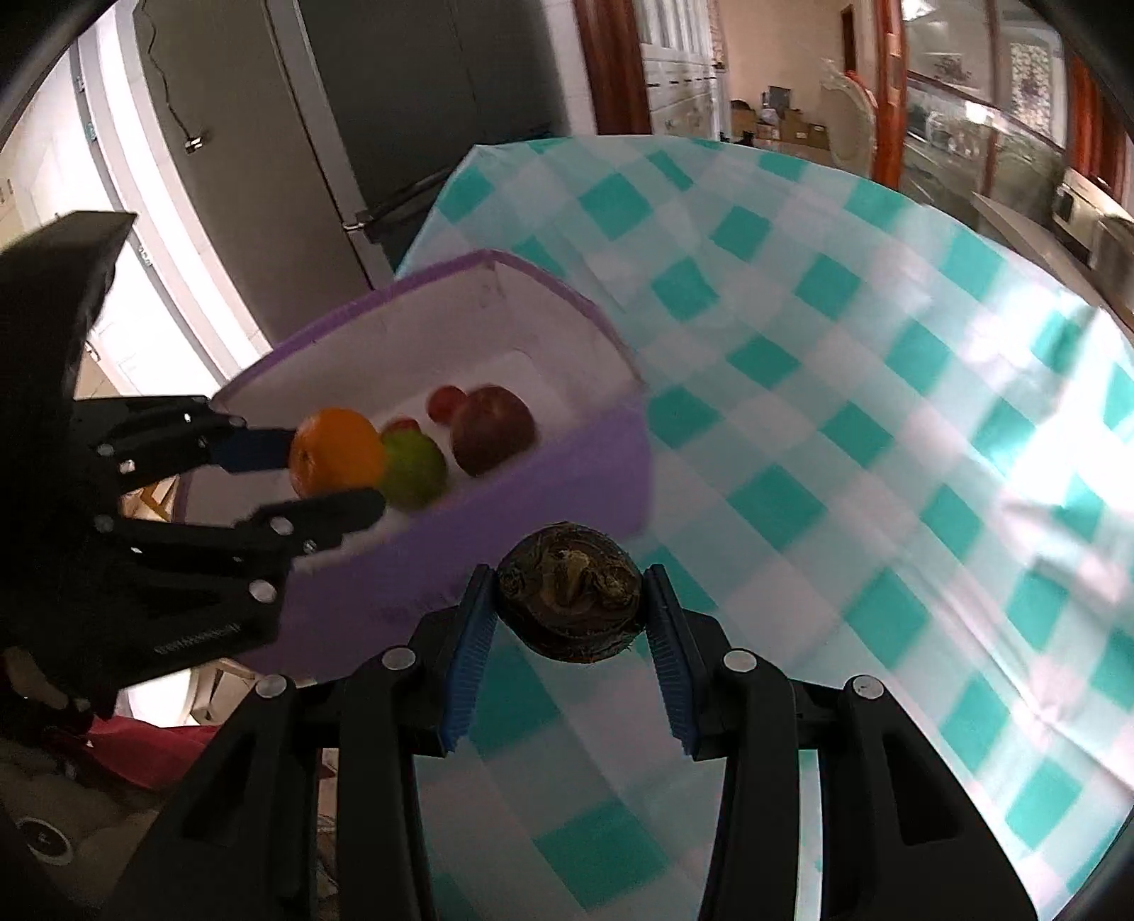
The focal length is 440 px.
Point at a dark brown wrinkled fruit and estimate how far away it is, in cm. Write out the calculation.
Position in the image: (570, 599)
Edge pixels: (519, 542), (626, 648)
Size in pixels = √((626 - 519)² + (648 - 542)²) = 151 px
Real size ≈ 4.0 cm
Distance = focal length × real size / size in pixels = 440 × 4.0 / 151 = 11.7 cm
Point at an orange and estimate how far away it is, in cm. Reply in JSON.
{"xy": [337, 453], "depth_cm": 14.4}
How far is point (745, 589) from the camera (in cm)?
24.8
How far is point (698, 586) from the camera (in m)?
0.256
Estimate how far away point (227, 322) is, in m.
0.899
